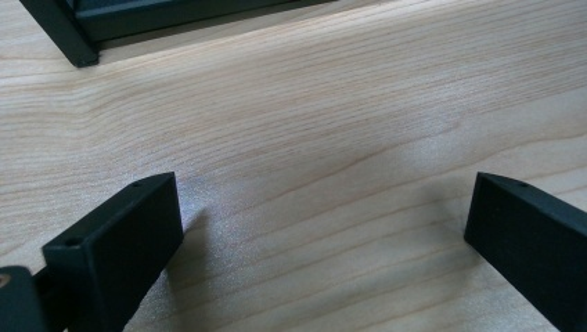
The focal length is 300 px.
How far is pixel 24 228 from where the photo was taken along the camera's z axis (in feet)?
0.300

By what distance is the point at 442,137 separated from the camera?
4.26 inches

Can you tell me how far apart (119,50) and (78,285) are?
4.07 inches

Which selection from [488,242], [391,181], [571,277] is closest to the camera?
[571,277]

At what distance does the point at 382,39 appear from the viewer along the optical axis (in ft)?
0.418

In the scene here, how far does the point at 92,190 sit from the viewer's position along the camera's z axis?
0.318 ft

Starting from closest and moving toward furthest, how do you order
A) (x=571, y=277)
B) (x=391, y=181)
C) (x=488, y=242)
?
(x=571, y=277) < (x=488, y=242) < (x=391, y=181)

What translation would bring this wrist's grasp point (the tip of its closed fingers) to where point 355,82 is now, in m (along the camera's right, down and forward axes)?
(0.014, -0.039, 0.005)

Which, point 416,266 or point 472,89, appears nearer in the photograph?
point 416,266

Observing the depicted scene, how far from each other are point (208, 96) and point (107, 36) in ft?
0.156

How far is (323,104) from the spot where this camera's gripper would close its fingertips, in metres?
0.030

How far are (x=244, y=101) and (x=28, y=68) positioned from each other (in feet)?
0.286

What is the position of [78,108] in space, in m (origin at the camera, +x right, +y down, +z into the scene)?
(-0.079, -0.021, 0.110)

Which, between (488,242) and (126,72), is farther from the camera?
(126,72)

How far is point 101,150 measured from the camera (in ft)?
0.338

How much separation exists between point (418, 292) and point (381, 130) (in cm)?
5.5

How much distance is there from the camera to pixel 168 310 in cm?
8.3

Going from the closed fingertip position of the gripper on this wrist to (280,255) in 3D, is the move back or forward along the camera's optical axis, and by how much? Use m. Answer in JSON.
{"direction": "back", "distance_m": 0.022}

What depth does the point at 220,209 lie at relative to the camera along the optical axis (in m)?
0.096

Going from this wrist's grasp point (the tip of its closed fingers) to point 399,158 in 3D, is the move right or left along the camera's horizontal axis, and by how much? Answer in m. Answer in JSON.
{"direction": "right", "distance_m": 0.027}

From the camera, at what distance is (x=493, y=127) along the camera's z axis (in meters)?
0.110

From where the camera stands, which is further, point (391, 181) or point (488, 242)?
point (391, 181)

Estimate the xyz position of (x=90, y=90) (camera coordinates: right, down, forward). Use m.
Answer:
(-0.077, -0.029, 0.113)

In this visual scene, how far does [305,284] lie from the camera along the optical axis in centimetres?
8.7

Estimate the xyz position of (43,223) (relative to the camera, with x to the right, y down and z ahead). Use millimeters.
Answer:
(-77, 18, 92)

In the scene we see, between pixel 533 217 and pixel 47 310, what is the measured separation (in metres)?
0.093

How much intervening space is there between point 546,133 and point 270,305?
11.5 centimetres
